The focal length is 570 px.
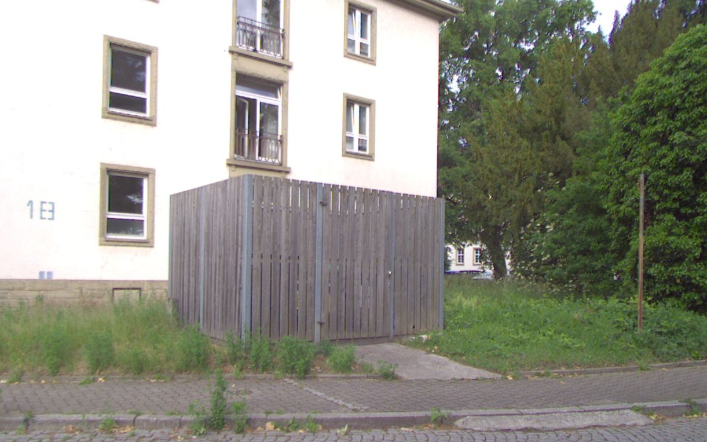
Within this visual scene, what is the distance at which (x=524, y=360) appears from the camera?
319 inches

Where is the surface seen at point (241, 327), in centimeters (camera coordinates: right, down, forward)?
(-157, 142, 790)

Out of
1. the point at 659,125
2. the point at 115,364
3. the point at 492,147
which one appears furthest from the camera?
the point at 492,147

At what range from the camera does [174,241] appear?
1065 centimetres

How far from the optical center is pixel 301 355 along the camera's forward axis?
7396 mm

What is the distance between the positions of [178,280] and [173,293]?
1.14ft

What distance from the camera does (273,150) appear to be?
21.3m

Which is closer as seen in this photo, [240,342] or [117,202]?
[240,342]

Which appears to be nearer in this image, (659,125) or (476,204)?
(659,125)

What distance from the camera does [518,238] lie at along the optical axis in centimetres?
2325

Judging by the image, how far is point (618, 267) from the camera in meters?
14.9

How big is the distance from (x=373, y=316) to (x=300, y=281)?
159cm

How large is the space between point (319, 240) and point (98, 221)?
9.57 meters

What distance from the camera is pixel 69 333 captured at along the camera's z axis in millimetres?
8502

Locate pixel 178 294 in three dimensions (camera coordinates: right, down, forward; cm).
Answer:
(-322, 130, 1039)

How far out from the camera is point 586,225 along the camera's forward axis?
666 inches

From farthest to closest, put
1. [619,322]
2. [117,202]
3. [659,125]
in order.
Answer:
[117,202]
[659,125]
[619,322]

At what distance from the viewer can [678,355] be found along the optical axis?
9.01 m

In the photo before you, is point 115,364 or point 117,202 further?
point 117,202

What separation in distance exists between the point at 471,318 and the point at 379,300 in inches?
80.7

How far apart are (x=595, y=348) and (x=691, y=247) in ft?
17.3

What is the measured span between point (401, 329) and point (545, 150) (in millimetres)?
16208

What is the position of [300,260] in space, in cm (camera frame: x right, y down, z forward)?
(-83, 59, 878)
